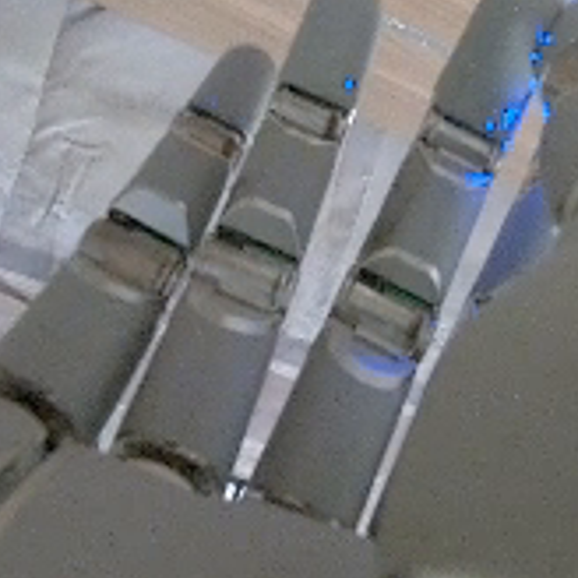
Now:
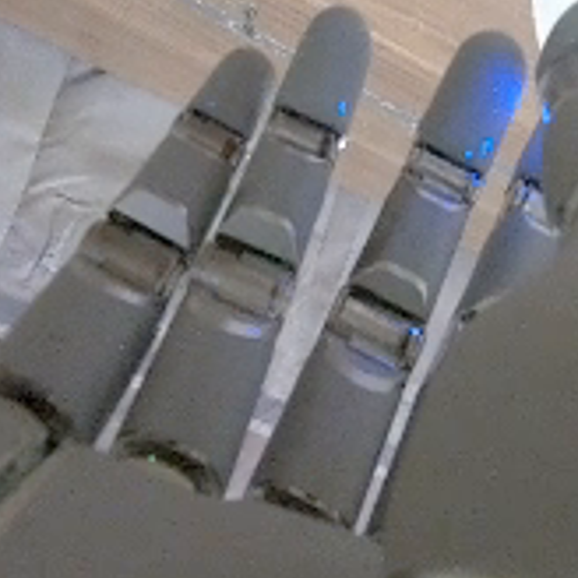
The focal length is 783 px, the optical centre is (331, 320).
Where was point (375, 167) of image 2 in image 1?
[397, 100]
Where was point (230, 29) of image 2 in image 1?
out of view
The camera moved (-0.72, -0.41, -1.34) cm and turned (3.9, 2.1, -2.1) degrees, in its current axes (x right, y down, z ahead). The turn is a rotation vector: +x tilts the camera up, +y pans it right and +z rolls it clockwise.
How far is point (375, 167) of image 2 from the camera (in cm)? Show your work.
Same point in image 1: (397, 100)
Lens distortion: small, but non-square pixels can throw off triangulation
Depth by eye ≈ 55.2 cm
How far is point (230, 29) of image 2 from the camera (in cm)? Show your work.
Same point in image 1: out of view, so can't triangulate
Depth by eye ≈ 38.5 cm
